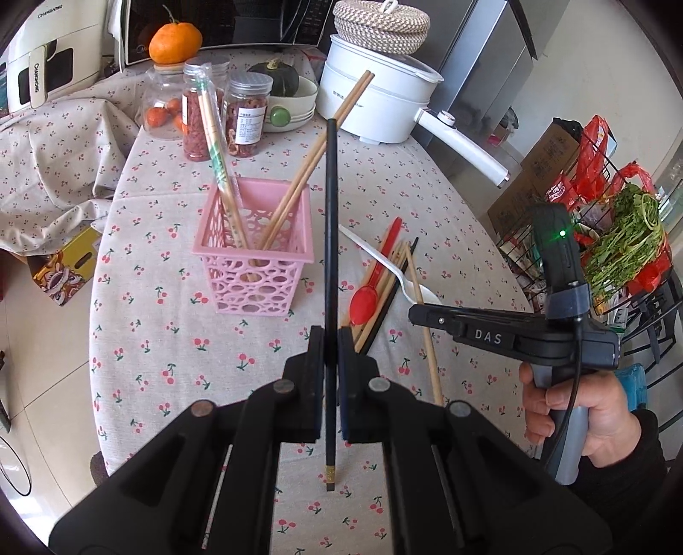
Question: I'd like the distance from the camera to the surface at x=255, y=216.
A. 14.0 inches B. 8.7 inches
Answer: B. 8.7 inches

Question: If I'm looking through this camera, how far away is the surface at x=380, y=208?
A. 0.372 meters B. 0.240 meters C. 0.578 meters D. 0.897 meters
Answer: A. 0.372 meters

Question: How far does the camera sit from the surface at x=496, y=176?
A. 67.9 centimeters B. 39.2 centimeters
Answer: B. 39.2 centimeters

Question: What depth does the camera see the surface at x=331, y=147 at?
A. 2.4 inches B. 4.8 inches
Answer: B. 4.8 inches

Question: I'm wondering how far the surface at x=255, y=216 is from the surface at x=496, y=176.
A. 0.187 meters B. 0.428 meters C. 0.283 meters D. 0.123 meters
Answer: B. 0.428 meters

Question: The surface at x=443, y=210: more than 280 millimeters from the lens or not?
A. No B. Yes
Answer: B. Yes

